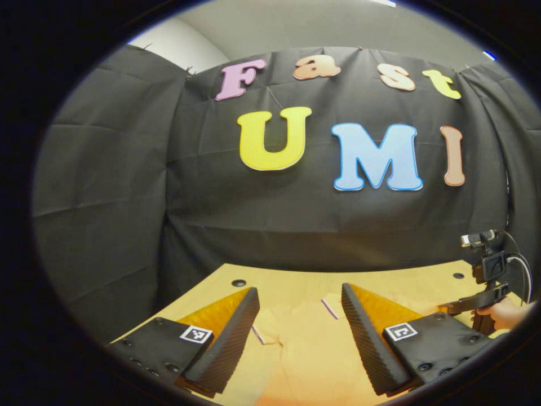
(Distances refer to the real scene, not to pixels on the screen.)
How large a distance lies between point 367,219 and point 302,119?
58.4cm

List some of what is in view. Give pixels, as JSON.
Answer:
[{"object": "shirt", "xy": [305, 355]}]

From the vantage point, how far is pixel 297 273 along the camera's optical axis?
68.5cm

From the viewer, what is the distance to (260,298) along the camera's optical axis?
1.716 ft

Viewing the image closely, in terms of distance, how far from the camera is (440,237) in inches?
20.29

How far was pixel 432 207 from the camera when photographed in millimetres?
527

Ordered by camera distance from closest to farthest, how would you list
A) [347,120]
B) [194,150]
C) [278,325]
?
[278,325] < [347,120] < [194,150]

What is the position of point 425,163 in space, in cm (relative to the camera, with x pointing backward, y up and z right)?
(-52.8, 19.7, 63.6)

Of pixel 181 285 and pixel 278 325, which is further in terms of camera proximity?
pixel 181 285

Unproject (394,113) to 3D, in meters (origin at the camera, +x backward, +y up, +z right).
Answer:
(-0.590, 0.491, 0.552)

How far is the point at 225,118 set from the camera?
87.8 centimetres

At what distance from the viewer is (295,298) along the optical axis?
50.5 centimetres

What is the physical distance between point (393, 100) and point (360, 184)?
53.9 centimetres

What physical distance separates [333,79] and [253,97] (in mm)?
447

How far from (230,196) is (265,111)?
1.690 ft

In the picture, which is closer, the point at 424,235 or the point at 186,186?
the point at 424,235

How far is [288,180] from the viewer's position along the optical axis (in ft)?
2.471

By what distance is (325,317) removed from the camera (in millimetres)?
379
